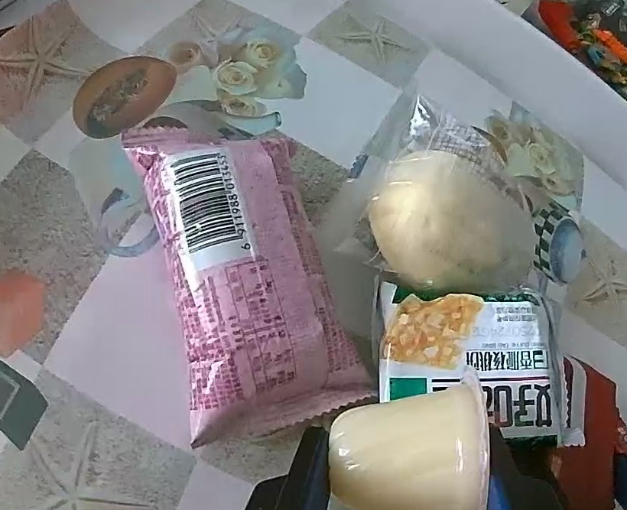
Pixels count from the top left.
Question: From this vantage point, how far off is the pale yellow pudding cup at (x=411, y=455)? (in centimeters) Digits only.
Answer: 10.1

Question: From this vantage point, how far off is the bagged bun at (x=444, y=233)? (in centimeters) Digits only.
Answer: 15.3

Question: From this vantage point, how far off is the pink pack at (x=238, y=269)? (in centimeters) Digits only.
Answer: 13.3

